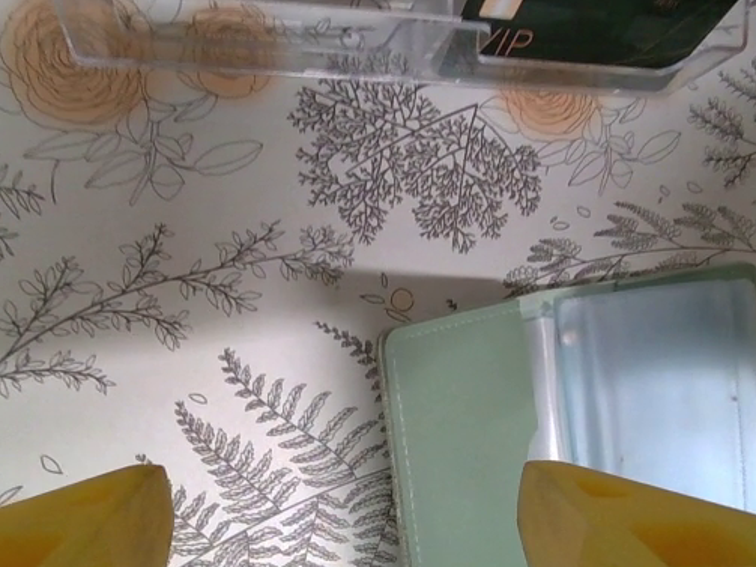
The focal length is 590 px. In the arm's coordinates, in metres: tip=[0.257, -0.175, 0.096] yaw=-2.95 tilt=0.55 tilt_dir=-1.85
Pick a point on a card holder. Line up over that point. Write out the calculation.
Card holder: pixel (481, 454)
Where the gripper would land: (270, 400)
Gap right in the picture ≈ 0.068 m
Gap up in the picture ≈ -0.021 m
Picture right, in the arm's axes = (cos(yaw), sin(yaw)) = (cos(-2.95), sin(-2.95)) = (-0.982, -0.190)
Picture up, in the arm's axes = (-sin(yaw), cos(yaw)) = (0.190, -0.982)
Move = gap right * picture right + gap up * picture up = 0.068 * (-0.982, -0.190) + (-0.021) * (0.190, -0.982) = (-0.071, 0.008) m
Goal = tip + move = (0.257, -0.175) + (-0.071, 0.008) = (0.186, -0.167) m
Length of the move = sqrt((-0.071)^2 + 0.008^2) = 0.071 m
Lined up already (within 0.02 m)? 0.071 >= 0.02, so no
